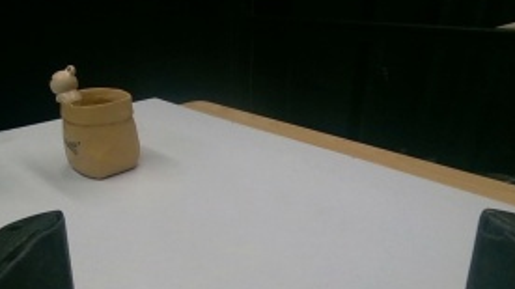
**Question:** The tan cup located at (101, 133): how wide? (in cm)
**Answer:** 7cm.

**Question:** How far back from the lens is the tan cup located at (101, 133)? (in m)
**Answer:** 0.40m.

